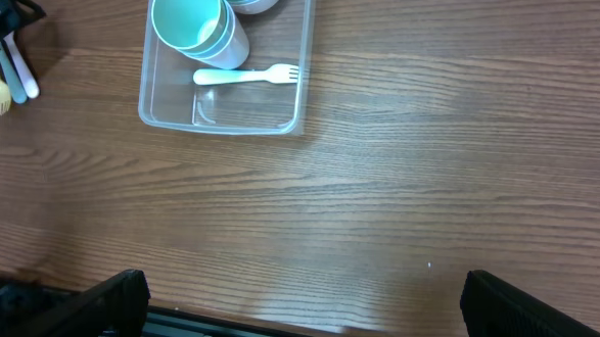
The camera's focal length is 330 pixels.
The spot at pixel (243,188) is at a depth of 17.6 inches.
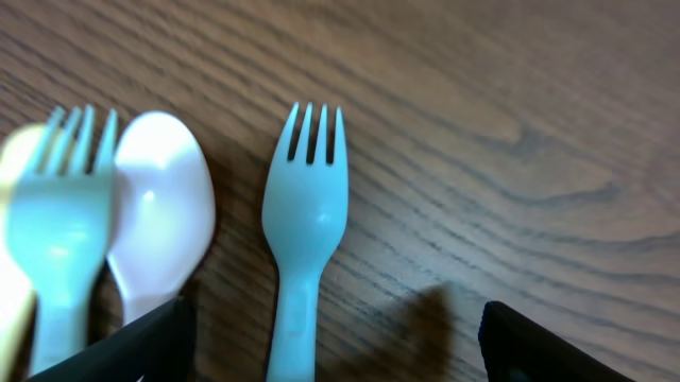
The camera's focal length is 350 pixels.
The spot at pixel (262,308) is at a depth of 4.3 inches.
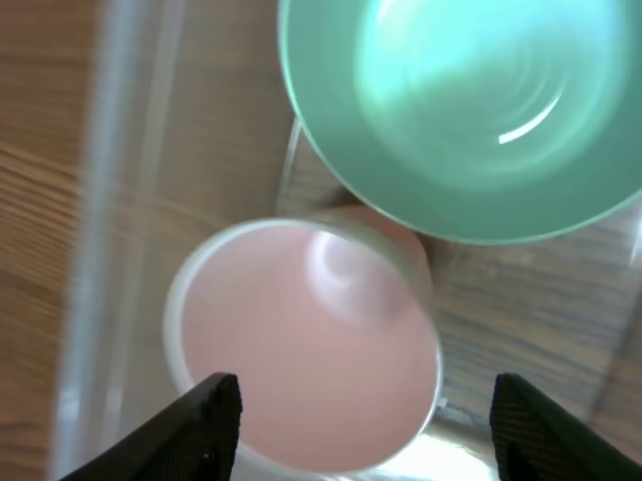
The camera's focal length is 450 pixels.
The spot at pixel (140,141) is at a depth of 9.0 inches.
